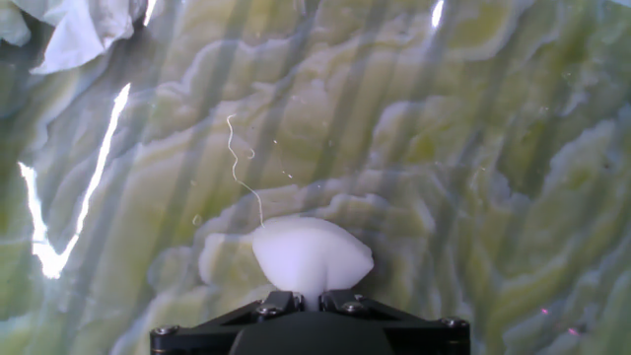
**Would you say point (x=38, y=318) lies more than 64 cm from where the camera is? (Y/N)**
N

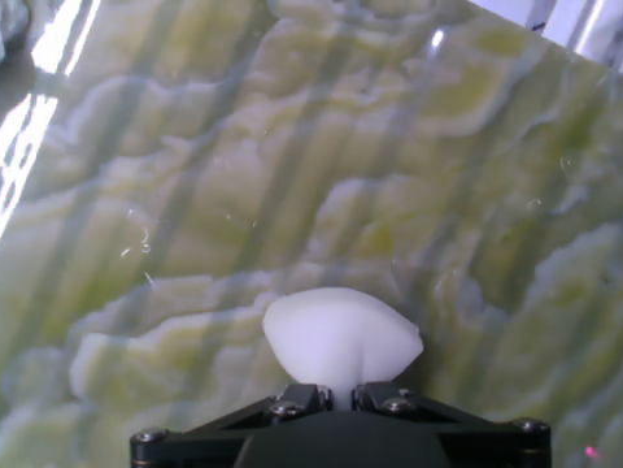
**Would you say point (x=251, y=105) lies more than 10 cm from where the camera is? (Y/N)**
Y

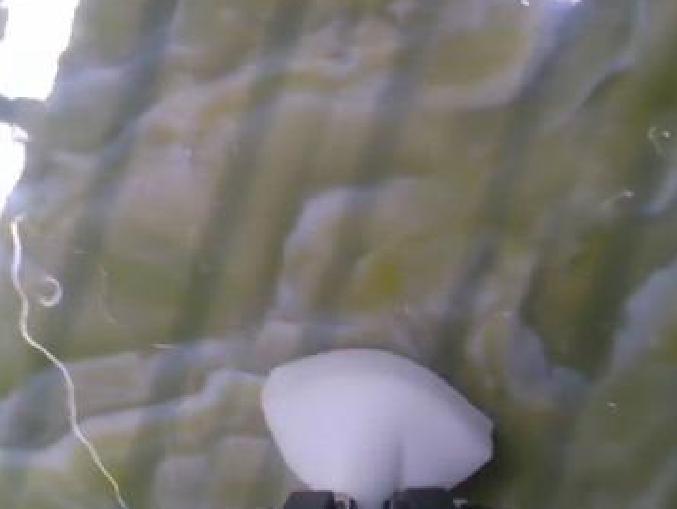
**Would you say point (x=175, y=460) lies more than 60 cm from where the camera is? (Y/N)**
N

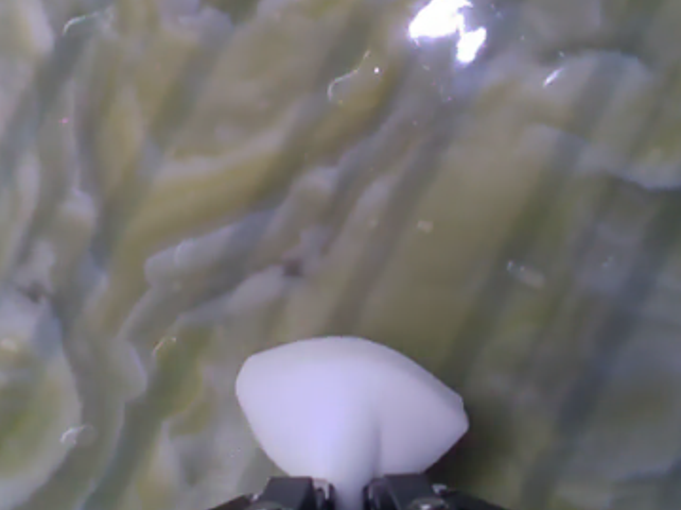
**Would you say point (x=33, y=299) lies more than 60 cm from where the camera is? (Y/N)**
N

